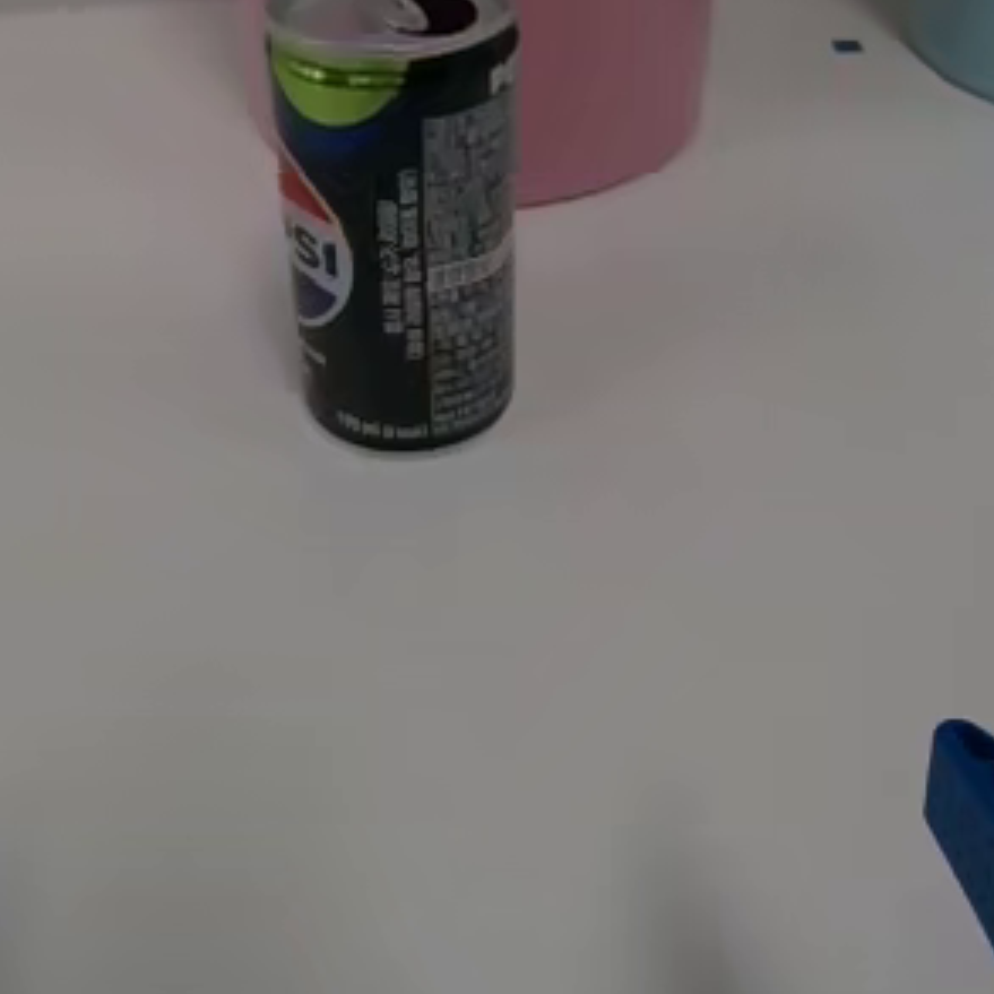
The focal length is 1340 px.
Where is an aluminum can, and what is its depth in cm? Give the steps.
Location: (398, 205)
Endpoints: (283, 200), (513, 200)
Size in the image = 513 − 283 = 230 px
True size ≈ 4.9 cm
Distance = focal length × true size ÷ size in the image = 1340 × 4.9 ÷ 230 = 28.5 cm
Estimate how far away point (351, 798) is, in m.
0.23
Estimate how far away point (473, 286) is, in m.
0.29
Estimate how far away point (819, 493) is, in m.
0.30
